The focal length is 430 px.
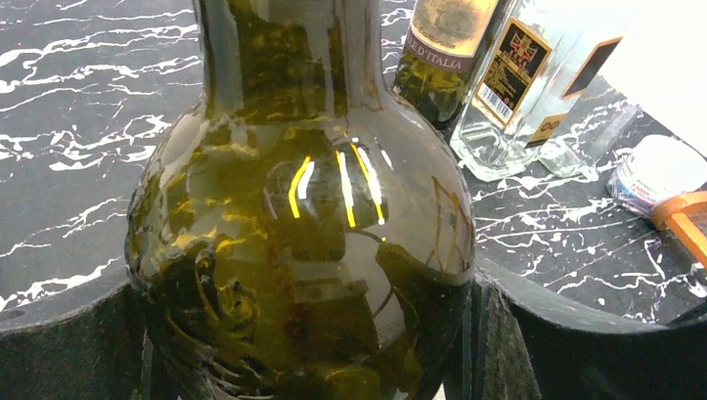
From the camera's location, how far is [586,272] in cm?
34.6

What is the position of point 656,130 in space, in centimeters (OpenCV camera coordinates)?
(36.1, -8.3, 50.8)

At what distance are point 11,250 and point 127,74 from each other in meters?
0.201

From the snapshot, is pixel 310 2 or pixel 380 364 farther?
pixel 380 364

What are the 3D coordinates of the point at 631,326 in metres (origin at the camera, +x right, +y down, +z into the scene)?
(0.044, 0.020, 0.068)

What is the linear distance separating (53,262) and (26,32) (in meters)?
0.287

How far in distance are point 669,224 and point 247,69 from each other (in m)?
0.425

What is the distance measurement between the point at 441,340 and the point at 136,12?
1.705 ft

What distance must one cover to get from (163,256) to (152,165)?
0.022m

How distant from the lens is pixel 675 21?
301 millimetres

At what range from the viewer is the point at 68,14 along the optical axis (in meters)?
0.442

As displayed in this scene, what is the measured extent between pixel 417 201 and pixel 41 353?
68 millimetres

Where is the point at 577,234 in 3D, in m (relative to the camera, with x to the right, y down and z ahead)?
(0.194, 0.030, 0.372)

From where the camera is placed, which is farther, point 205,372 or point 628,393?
point 205,372

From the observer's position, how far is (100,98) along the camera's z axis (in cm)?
36.9

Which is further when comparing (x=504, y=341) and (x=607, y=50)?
(x=607, y=50)

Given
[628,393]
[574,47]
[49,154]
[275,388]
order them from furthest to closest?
1. [49,154]
2. [574,47]
3. [275,388]
4. [628,393]

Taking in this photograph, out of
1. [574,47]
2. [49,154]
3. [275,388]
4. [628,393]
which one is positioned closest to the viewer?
[628,393]

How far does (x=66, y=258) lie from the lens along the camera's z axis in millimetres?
270

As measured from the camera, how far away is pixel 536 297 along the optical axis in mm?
88

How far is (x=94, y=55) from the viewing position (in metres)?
0.405

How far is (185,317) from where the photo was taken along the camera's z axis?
0.077 meters

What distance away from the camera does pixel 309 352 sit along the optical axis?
76 mm
